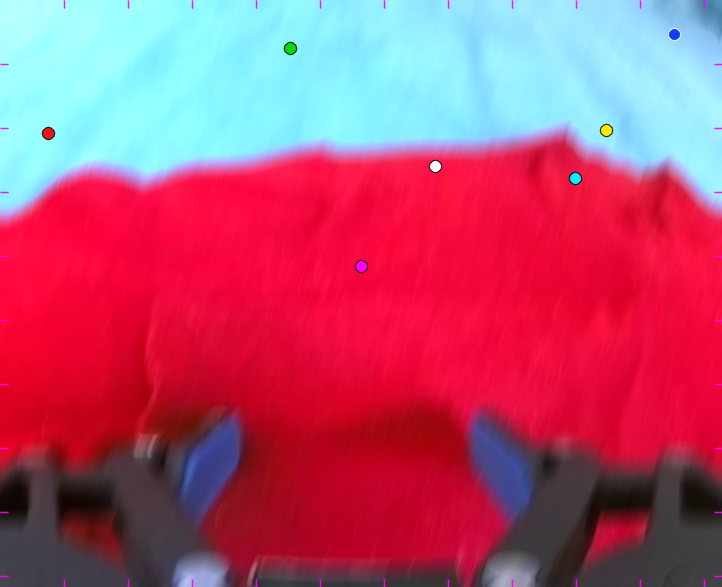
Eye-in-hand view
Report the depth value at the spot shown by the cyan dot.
26.3cm
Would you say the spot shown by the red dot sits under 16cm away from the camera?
nope
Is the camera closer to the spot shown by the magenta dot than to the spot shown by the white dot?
yep
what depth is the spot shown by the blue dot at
60.5cm
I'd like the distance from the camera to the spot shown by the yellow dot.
32.5cm
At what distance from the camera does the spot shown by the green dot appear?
33.1cm
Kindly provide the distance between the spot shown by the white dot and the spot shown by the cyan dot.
8.2cm
